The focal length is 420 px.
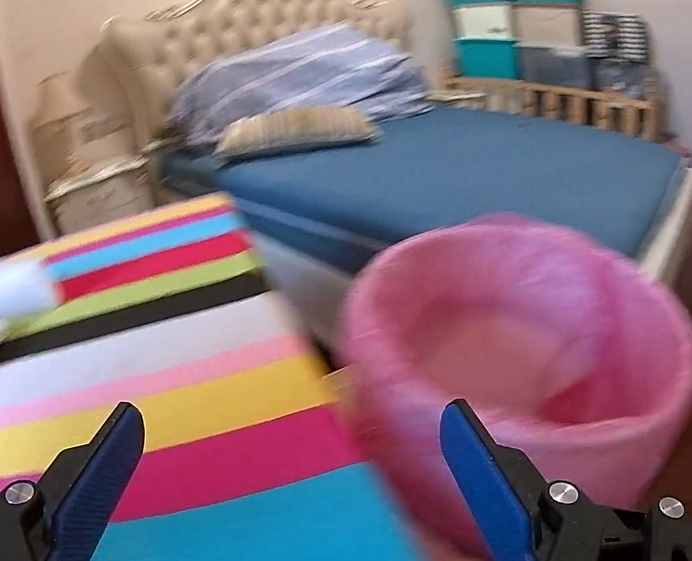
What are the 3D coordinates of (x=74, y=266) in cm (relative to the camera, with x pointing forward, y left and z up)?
(41.3, 31.5, 2.0)

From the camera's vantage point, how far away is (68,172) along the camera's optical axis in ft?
5.164

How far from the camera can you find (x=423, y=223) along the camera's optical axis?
2.458ft

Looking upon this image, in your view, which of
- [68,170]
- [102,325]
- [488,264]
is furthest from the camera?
[68,170]

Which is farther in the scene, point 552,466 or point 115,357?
point 115,357

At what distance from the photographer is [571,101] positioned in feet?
7.952

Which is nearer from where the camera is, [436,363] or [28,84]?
[436,363]

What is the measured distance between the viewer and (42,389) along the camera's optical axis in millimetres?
230

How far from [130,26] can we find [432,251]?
200.7 centimetres

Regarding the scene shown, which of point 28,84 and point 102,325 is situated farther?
point 28,84

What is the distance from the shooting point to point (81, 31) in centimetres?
146.2

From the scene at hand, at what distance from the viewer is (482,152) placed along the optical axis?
3.899 ft

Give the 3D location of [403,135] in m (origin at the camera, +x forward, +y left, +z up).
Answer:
(1.484, -0.224, 0.541)

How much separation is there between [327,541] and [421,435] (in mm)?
67

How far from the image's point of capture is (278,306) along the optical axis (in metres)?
0.305

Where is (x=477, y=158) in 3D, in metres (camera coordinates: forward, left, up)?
(1.120, -0.381, 0.347)

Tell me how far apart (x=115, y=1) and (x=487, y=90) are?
267.0cm

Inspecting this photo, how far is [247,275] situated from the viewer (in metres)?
0.350

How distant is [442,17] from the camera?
9.436 feet

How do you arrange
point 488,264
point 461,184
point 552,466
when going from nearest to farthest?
point 552,466
point 488,264
point 461,184

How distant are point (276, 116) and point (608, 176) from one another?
3.498ft

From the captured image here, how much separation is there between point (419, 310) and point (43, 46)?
214.1cm

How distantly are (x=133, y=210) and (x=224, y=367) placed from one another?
5.464 feet
